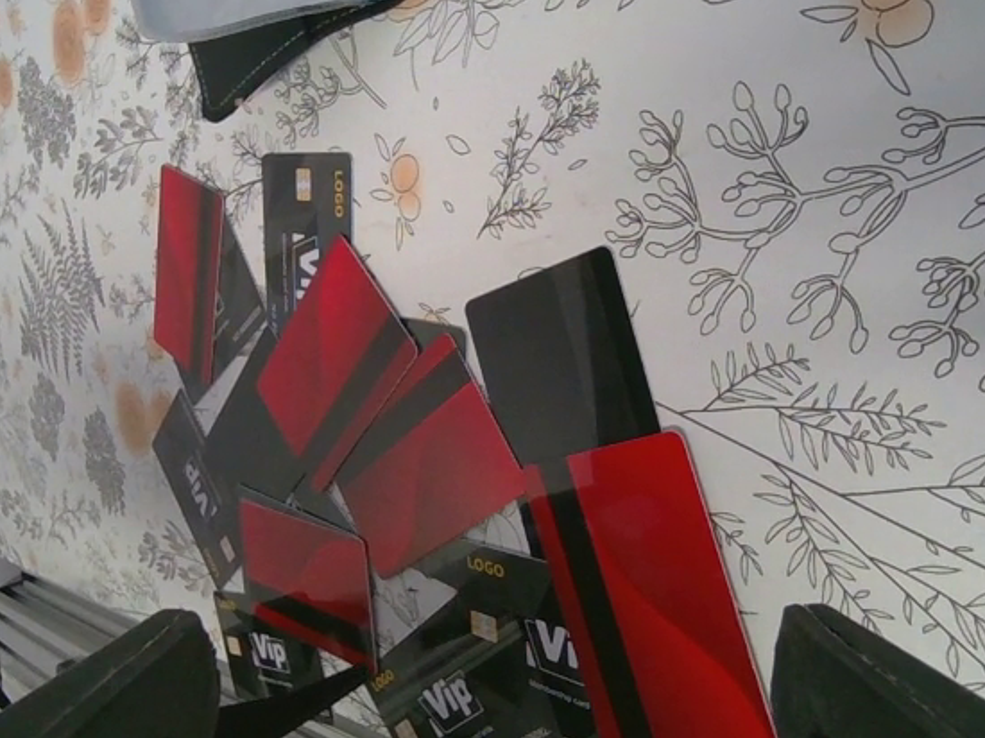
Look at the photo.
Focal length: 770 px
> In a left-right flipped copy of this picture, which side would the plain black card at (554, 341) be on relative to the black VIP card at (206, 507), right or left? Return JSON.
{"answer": "left"}
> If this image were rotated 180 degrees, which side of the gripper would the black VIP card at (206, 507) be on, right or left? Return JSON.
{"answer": "right"}
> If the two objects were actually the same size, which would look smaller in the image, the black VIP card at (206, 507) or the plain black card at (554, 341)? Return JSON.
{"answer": "the black VIP card"}
